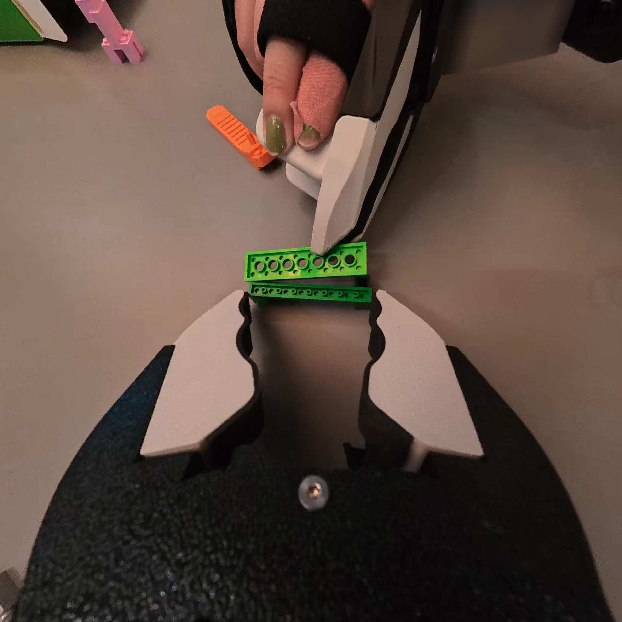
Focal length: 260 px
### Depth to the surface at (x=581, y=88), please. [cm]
17.3 centimetres

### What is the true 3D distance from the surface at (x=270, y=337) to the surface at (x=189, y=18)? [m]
0.306 metres

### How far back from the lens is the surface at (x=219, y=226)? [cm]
16.9 centimetres

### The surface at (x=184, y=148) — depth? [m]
0.191 metres

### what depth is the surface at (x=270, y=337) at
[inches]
5.7 inches

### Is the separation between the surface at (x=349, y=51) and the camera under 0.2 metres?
yep

